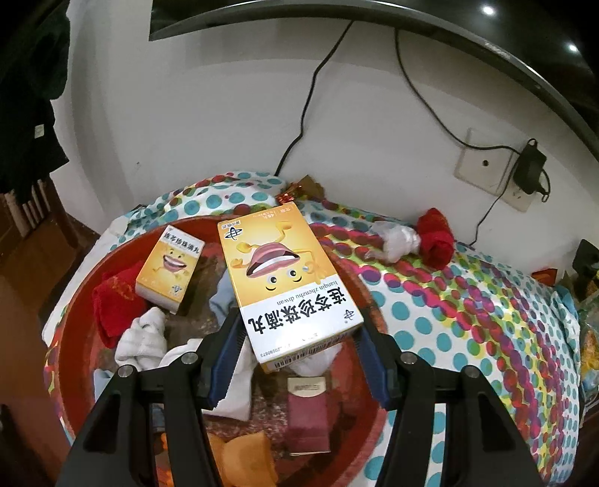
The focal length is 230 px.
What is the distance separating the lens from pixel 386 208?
1.244 feet

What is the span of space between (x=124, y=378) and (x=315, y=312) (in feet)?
0.270

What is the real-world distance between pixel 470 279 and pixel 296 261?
1.082 feet

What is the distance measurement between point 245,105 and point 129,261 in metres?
0.311

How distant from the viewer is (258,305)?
0.325 ft

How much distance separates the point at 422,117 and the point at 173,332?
1.368ft

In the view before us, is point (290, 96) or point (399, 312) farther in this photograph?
point (290, 96)

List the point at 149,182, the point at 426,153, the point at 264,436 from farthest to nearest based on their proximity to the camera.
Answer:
1. the point at 149,182
2. the point at 426,153
3. the point at 264,436

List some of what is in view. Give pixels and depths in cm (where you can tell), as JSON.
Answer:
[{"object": "red bowl", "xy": [75, 337]}, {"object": "red sock", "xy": [434, 236], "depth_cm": 27.8}, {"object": "dotted tablecloth", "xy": [449, 337], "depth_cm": 22.0}, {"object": "plastic bag", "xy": [393, 240], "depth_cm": 28.3}, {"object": "yellow medicine box", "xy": [285, 281], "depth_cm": 10.6}]

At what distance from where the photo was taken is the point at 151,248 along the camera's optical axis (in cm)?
25.1

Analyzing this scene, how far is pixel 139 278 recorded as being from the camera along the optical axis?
7.22 inches

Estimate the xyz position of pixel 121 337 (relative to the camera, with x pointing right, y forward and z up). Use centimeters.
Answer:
(-15.3, 14.7, -7.1)

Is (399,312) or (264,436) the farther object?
(399,312)

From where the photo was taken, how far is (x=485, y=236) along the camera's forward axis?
1.067ft

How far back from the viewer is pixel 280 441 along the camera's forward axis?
0.140 meters

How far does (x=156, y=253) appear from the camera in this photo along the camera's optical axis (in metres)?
0.209

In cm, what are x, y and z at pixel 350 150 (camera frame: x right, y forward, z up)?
(8.3, 33.6, 16.6)

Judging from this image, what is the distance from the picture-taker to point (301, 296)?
102mm
